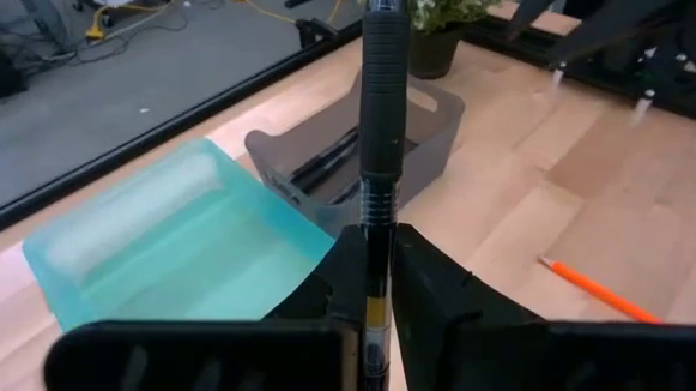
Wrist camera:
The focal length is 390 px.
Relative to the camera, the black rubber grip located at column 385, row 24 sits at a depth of 8 cm.
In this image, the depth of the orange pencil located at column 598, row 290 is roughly 33 cm.
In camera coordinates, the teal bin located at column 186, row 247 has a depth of 39 cm.
